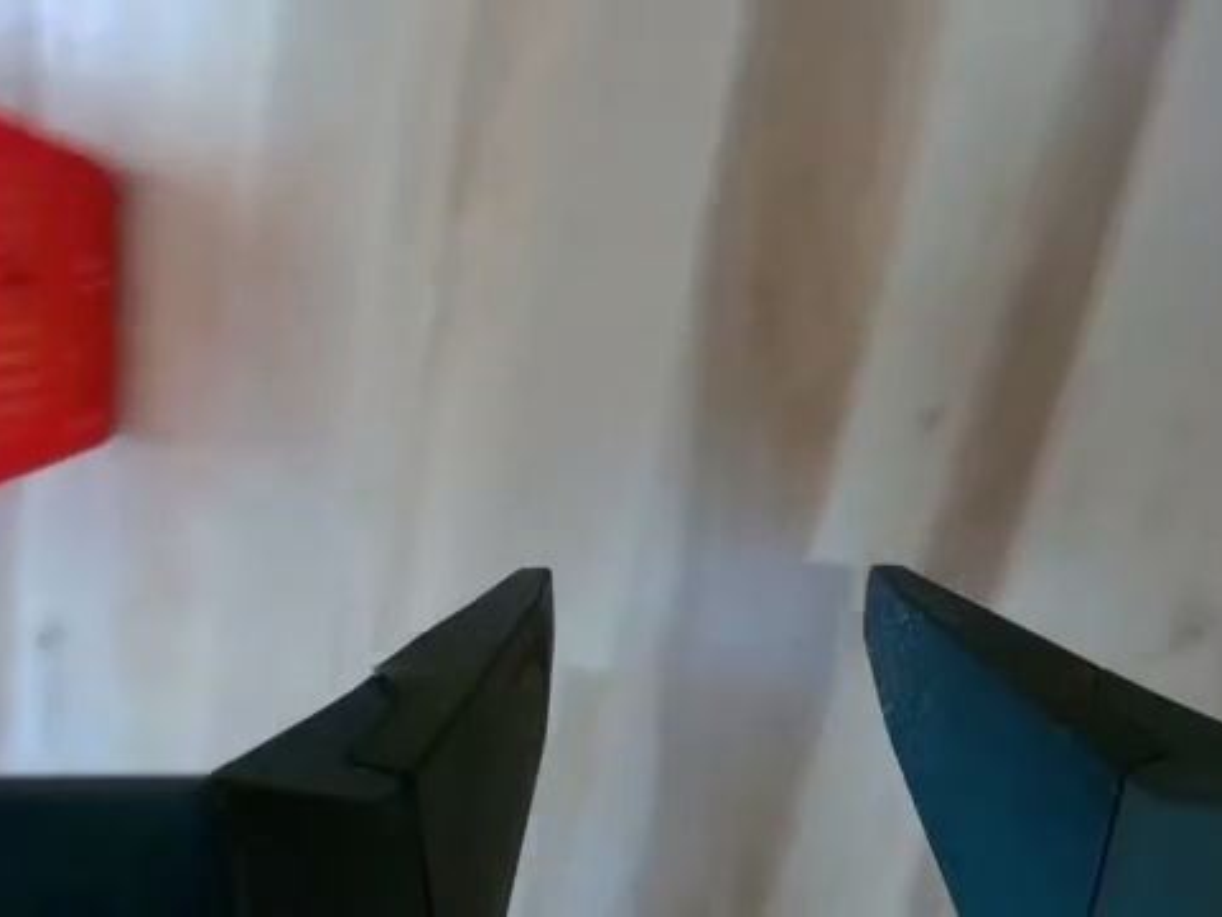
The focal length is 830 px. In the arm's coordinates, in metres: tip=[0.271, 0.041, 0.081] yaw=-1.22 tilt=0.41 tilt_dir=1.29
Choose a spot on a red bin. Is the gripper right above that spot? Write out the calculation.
Red bin: pixel (31, 258)
Spot straight below the gripper: (819, 501)
Offset right in the image ~ -0.212 m
Offset up in the image ~ 0.065 m
Image right, in the arm's axes = (cos(yaw), sin(yaw)) = (cos(-1.22), sin(-1.22)) = (0.344, -0.939)
Image up, in the arm's axes = (-sin(yaw), cos(yaw)) = (0.939, 0.344)
Move = offset right * image right + offset up * image up = -0.212 * (0.344, -0.939) + 0.065 * (0.939, 0.344) = (-0.012, 0.221) m
Target = tip + move = (0.271, 0.041) + (-0.012, 0.221) = (0.259, 0.262) m
Length of the move = sqrt((-0.012)**2 + 0.221**2) = 0.221 m
Lined up (within 0.02 m)? 0.221 >= 0.02, so no
